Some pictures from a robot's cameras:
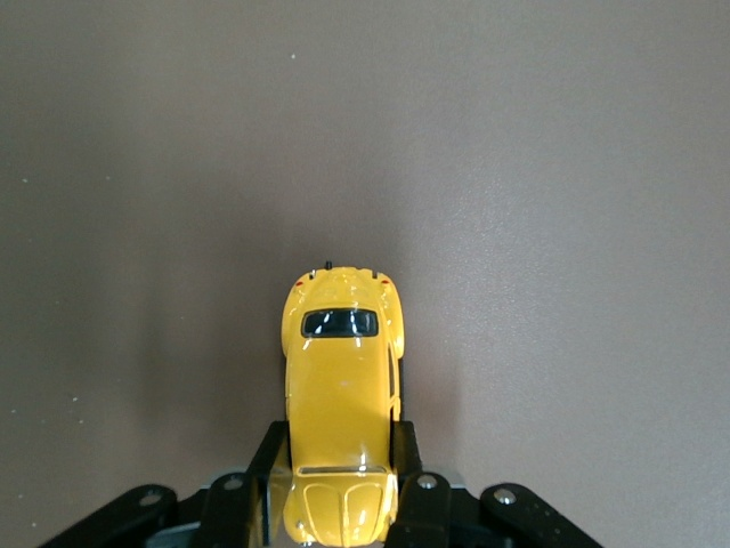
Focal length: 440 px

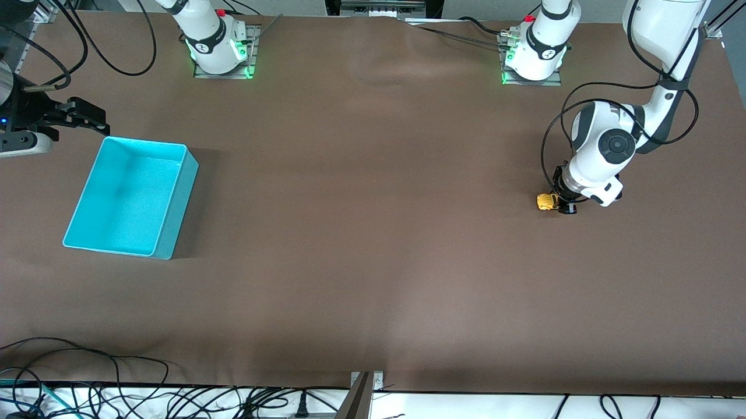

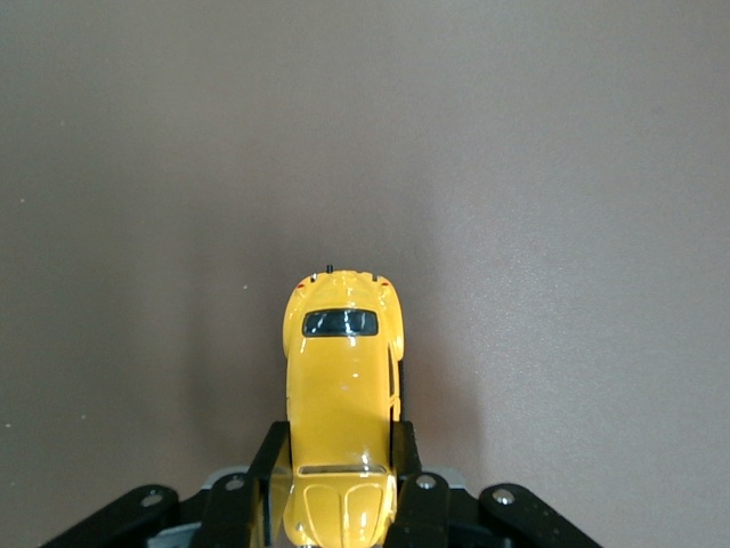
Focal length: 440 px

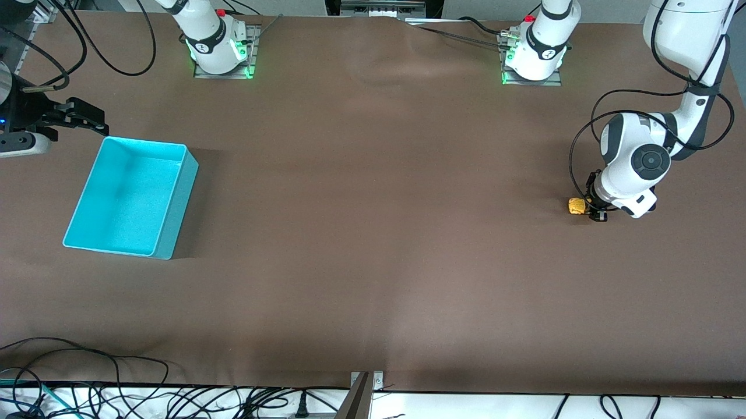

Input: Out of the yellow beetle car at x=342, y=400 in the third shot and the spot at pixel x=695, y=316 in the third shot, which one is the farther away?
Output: The farther one is the spot at pixel x=695, y=316 in the third shot.
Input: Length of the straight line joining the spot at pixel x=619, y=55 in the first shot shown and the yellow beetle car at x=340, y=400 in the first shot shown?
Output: About 17.4 centimeters apart.
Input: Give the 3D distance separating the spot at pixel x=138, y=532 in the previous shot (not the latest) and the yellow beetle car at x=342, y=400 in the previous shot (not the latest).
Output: 6.4 centimeters or so.
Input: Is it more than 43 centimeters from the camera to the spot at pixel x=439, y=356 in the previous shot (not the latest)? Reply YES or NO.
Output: NO
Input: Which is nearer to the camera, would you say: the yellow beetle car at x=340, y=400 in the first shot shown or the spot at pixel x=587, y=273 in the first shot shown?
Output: The yellow beetle car at x=340, y=400 in the first shot shown is closer to the camera.
